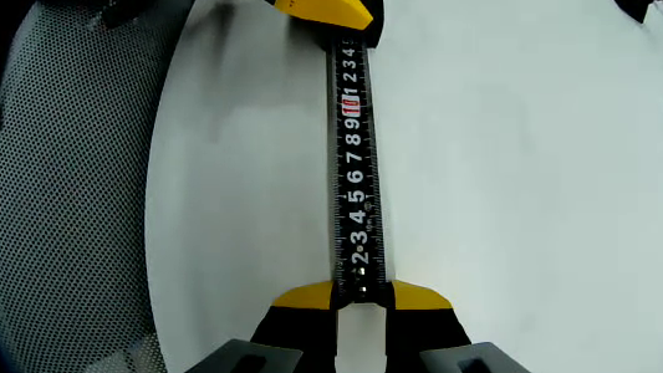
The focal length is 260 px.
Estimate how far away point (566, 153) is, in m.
0.144
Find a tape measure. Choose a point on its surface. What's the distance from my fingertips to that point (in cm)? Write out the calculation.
Where the fingertips would meet: at (369, 271), depth ~ 12.5 cm
Tape measure: at (361, 276), depth ~ 10.8 cm
Ahead = object depth - fingertip depth = 10.8 - 12.5 = -1.7 cm
Right of the fingertips ~ -0.4 cm
Down from the fingertips ~ -0.6 cm
Straight-line distance = sqrt(ahead**2 + right**2 + down**2) = sqrt((-1.7)**2 + (-0.4)**2 + (-0.6)**2) = 1.8 cm
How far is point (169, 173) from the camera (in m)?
0.149
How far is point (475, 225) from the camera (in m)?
0.134
